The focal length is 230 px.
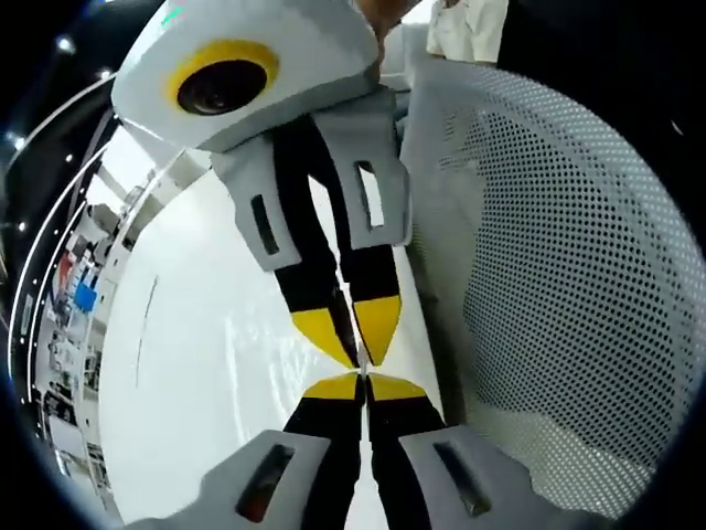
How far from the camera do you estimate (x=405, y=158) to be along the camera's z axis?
0.729 ft

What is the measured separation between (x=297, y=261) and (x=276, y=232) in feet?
0.05

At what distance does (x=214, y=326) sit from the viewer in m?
0.27

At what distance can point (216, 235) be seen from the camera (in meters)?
0.39

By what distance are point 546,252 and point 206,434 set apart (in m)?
0.37

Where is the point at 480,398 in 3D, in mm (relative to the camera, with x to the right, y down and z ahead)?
(87, 94, 134)

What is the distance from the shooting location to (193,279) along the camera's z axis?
1.127ft

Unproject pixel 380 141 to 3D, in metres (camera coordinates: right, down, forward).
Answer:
(0.007, -0.047, 0.080)

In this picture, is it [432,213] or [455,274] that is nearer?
[455,274]

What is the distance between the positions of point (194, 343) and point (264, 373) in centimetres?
15.3

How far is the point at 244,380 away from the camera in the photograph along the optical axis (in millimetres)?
211

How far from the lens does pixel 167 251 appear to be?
47.5 centimetres

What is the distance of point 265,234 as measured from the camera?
0.10 meters

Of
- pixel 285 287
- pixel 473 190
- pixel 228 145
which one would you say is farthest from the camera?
pixel 473 190

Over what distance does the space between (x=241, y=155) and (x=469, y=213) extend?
147 millimetres

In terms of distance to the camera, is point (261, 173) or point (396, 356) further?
point (396, 356)

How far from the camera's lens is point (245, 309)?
10.27 inches

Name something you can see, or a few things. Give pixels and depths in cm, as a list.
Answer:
- resealable bag (257, 343): 23.0 cm
